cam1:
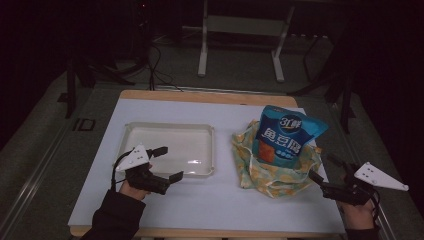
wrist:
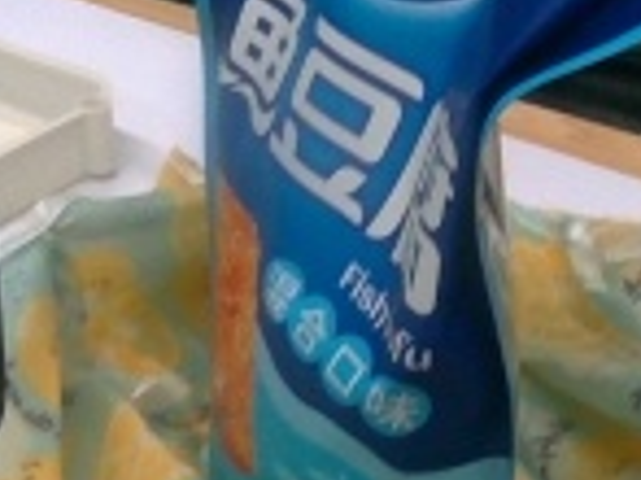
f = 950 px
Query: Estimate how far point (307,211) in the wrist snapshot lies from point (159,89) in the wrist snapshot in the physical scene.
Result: 356 mm
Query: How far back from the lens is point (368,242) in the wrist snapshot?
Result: 207 mm
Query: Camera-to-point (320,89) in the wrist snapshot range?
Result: 215 mm
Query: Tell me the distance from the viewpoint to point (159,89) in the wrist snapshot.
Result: 554 mm
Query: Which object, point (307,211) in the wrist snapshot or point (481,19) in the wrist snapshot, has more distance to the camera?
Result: point (307,211) in the wrist snapshot
